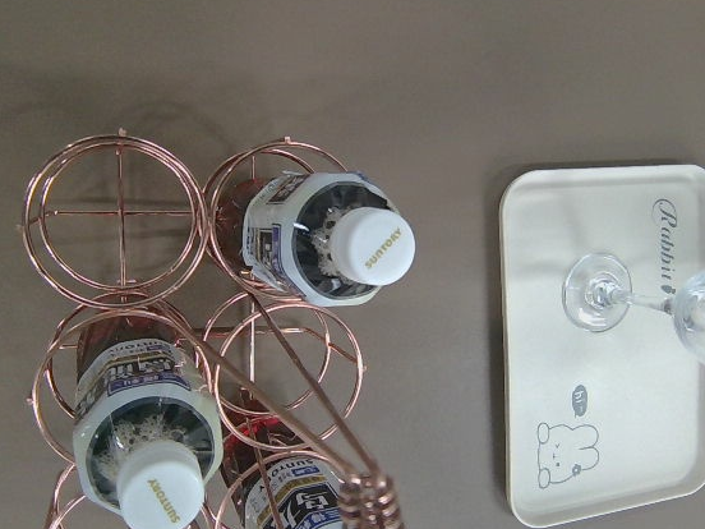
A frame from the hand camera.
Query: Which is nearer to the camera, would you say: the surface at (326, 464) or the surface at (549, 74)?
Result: That's the surface at (326, 464).
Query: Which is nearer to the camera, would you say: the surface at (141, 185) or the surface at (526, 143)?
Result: That's the surface at (141, 185).
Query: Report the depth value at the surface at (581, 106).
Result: 0.511 meters.
